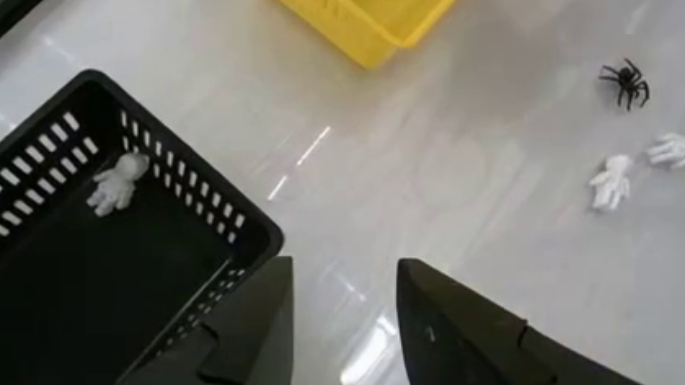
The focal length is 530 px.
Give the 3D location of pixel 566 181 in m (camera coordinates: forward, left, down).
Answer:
(0.314, -0.128, -0.006)

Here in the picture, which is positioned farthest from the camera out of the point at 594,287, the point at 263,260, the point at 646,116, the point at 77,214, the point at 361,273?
the point at 646,116

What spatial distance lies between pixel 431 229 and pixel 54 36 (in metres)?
0.23

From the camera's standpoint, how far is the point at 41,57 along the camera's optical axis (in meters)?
0.27

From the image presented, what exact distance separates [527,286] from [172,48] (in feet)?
0.77

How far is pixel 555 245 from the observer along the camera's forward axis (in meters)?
0.30

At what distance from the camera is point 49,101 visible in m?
0.21

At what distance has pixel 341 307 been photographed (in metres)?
0.27

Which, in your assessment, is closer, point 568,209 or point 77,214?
point 77,214

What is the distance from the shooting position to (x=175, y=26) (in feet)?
0.95

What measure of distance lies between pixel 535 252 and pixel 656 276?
0.07 m

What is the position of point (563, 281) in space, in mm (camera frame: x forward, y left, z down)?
(298, -120, 48)

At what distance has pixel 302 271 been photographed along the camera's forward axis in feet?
0.88

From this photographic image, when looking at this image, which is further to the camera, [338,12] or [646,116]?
[646,116]

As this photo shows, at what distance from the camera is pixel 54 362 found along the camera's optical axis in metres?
0.23

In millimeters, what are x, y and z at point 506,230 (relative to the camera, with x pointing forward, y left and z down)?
(299, -89, 21)

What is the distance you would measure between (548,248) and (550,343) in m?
0.24

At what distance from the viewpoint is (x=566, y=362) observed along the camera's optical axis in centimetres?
6.7

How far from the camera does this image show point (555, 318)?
0.29 meters

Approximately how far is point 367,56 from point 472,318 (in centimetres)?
22.5

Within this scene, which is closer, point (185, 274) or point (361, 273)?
point (185, 274)

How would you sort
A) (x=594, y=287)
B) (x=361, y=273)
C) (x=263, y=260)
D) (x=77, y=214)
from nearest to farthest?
(x=263, y=260)
(x=77, y=214)
(x=361, y=273)
(x=594, y=287)

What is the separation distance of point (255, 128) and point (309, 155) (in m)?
0.03
